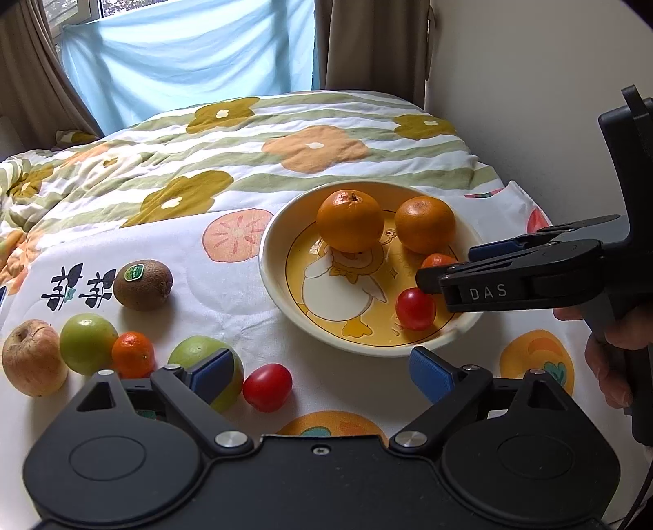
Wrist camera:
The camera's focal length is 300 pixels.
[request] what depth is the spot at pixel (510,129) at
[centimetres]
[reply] Roughly 75.6 centimetres from the viewpoint.
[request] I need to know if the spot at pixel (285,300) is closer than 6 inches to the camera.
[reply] no
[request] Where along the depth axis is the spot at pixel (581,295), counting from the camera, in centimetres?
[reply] The depth is 8.4 centimetres.
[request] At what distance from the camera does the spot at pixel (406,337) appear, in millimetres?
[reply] I'd estimate 226 millimetres.
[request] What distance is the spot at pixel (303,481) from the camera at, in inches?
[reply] The spot at pixel (303,481) sits about 2.0 inches away.
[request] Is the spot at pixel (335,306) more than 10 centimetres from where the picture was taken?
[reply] yes
